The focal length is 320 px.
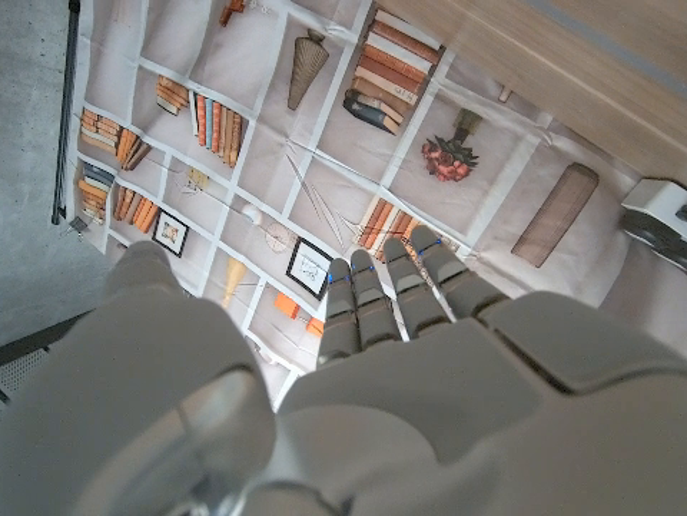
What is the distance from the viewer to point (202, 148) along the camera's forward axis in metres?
0.760

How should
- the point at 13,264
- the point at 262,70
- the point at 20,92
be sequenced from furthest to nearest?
1. the point at 13,264
2. the point at 20,92
3. the point at 262,70

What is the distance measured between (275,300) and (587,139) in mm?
660

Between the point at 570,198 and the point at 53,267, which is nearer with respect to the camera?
the point at 570,198

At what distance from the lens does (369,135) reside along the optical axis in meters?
0.615

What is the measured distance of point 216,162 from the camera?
75.2cm

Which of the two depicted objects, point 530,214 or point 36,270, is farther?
point 36,270

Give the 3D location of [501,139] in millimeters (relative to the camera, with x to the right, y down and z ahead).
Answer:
(265, -182, 543)

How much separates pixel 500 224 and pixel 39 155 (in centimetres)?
128.4

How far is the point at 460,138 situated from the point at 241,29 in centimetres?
48.3

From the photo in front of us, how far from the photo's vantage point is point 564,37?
31.3cm

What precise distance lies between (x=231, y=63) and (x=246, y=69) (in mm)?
38

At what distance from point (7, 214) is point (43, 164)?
180mm

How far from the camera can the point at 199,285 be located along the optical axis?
850mm

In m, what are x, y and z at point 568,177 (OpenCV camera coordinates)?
(0.362, -0.119, 0.520)

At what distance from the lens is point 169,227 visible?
0.847 m

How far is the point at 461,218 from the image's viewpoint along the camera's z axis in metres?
0.583

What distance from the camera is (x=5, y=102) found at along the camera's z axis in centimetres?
83.6

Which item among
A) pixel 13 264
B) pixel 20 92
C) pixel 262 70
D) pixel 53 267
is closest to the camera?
pixel 262 70

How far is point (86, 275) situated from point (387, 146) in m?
1.425

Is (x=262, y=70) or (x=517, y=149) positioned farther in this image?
(x=262, y=70)

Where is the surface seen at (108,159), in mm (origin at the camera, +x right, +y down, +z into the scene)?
(-656, -250, 884)

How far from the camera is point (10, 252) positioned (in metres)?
1.043
